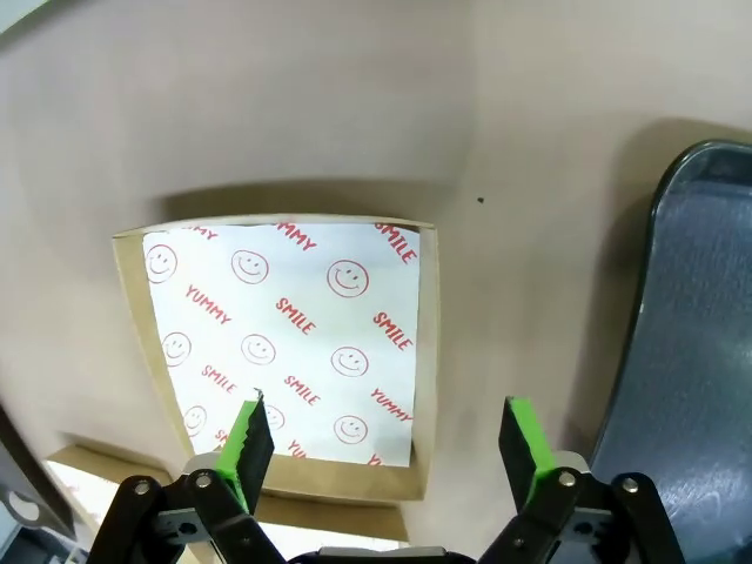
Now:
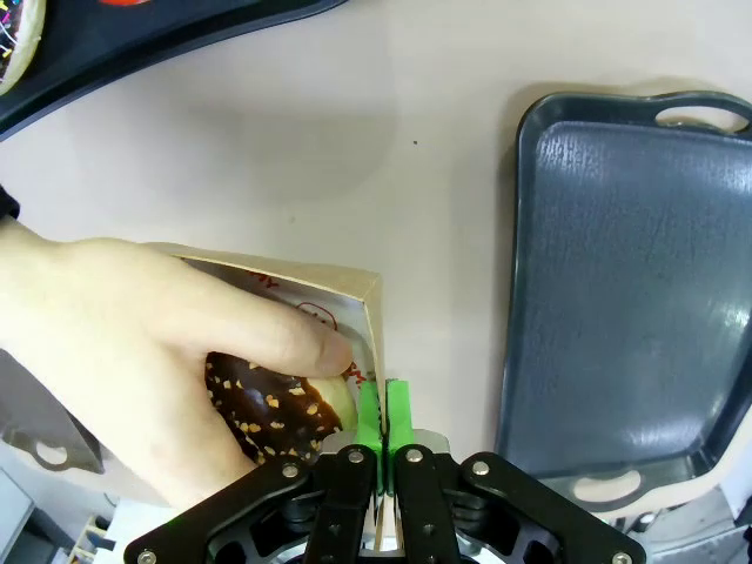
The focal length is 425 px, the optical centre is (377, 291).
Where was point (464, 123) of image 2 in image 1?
[563, 169]
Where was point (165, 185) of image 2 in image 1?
[107, 239]
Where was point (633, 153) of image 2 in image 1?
out of view
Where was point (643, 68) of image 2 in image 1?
out of view
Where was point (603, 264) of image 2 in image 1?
[713, 371]
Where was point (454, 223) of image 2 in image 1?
[530, 320]
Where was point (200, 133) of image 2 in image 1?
[149, 166]
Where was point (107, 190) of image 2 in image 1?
[41, 240]
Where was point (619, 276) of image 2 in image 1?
[727, 384]
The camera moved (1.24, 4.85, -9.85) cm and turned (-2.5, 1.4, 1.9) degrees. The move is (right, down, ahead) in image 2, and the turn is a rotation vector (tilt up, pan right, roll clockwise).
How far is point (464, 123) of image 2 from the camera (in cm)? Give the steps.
Match in image 1: (563, 169)
Lens distortion: too large to triangulate
Estimated depth ≈ 24.8 cm
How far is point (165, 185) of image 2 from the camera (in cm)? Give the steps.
Match in image 1: (107, 239)
Lens distortion: too large to triangulate
Estimated depth ≈ 28.2 cm
